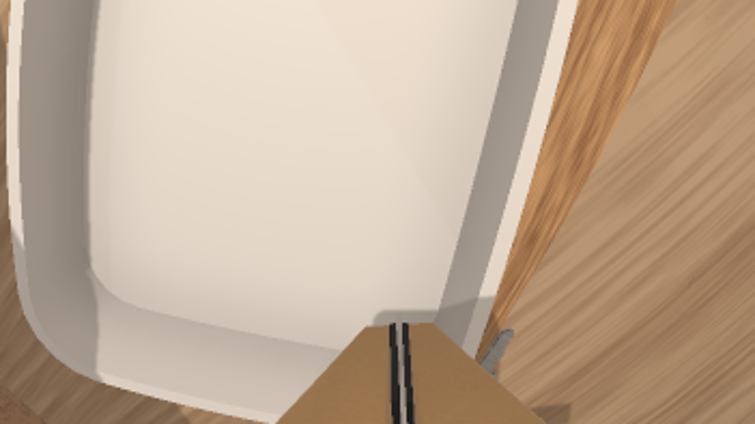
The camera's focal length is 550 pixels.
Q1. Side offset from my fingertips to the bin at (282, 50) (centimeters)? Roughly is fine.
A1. Best guess: 5cm to the left.

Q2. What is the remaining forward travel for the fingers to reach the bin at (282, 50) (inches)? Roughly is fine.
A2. Still 6in.

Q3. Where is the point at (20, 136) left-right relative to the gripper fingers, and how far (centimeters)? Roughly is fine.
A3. Roughly 14cm to the left.

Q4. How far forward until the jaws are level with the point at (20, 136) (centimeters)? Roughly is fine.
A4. Close to 9cm.

